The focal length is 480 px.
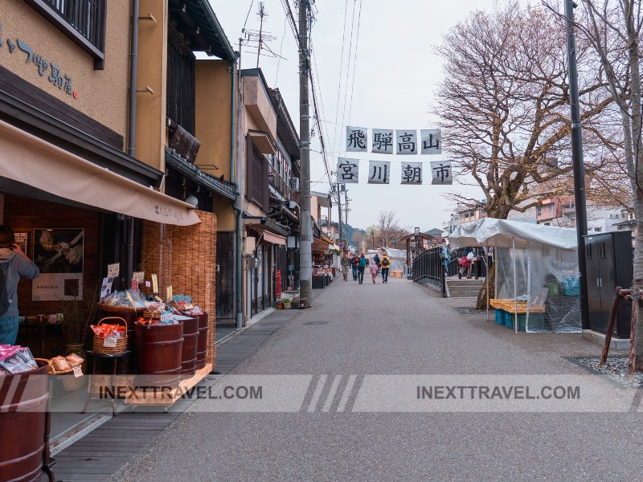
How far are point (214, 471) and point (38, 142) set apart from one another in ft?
8.92

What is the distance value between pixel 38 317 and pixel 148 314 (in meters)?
1.86

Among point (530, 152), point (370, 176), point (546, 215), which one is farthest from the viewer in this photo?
point (546, 215)

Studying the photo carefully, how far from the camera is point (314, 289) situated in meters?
26.2

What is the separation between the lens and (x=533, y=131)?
12.6m

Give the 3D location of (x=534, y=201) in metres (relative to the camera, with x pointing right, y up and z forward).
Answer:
(6.62, 1.23, 14.76)

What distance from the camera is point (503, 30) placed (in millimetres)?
13065

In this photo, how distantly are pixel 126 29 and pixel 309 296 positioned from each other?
36.9 feet

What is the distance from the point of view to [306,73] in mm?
16761

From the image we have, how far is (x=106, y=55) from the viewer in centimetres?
640

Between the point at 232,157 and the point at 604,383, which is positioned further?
the point at 232,157

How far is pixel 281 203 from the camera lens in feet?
63.5

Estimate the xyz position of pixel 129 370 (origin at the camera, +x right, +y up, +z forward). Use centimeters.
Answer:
(-207, -141, 531)

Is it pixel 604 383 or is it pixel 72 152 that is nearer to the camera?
pixel 72 152

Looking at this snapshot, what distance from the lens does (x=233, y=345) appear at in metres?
9.69

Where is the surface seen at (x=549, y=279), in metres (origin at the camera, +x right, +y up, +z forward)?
(5.35, -0.91, 11.15)

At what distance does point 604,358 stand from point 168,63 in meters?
9.26

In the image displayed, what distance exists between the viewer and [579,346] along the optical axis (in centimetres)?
887

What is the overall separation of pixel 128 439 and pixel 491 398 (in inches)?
155

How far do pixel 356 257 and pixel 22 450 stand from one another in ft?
109

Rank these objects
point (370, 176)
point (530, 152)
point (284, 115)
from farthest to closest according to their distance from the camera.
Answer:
1. point (284, 115)
2. point (370, 176)
3. point (530, 152)

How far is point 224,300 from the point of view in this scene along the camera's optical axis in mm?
12411
